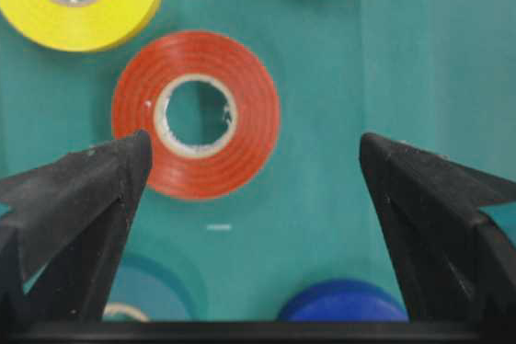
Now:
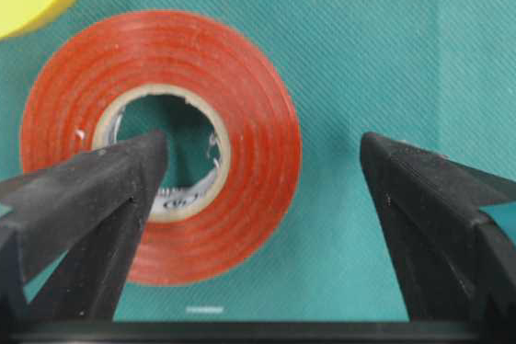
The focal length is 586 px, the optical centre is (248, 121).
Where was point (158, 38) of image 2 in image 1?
[196, 47]
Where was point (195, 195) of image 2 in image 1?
[214, 141]
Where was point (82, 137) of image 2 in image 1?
[149, 105]
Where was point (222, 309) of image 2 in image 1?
[230, 225]
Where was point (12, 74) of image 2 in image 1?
[103, 72]
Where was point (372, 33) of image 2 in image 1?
[323, 48]
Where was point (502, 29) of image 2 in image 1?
[402, 46]
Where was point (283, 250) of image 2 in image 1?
[270, 186]
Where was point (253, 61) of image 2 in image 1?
[251, 61]
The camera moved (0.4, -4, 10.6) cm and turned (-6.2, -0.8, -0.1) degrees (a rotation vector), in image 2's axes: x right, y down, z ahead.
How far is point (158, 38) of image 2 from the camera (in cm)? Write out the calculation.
Same point in image 1: (196, 47)
Lens distortion: small
Corrected for the turn = (196, 47) rotated by (6.2, 0.8, 0.1) degrees = (203, -19)
Parallax in y = -19 − 38 = -57 px
Pixels from centre = -19 − 121 = -140 px
Depth = (focal length × move down − pixels from centre × move ahead) / parallax = (586 × (-4) − (-140) × 10.6) / (-57) = (-2344 − (-1484)) / (-57) = -860 / (-57) = 15.1 cm
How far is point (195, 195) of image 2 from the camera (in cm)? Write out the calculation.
Same point in image 1: (214, 141)
Lens distortion: small
Corrected for the turn = (214, 141) rotated by (6.2, 0.8, 0.1) degrees = (222, 77)
Parallax in y = 77 − 195 = -118 px
Pixels from centre = 77 − 121 = -44 px
Depth = (focal length × move down − pixels from centre × move ahead) / parallax = (586 × (-4) − (-44) × 10.6) / (-118) = (-2344 − (-466.4)) / (-118) = -1877.6 / (-118) = 15.9 cm
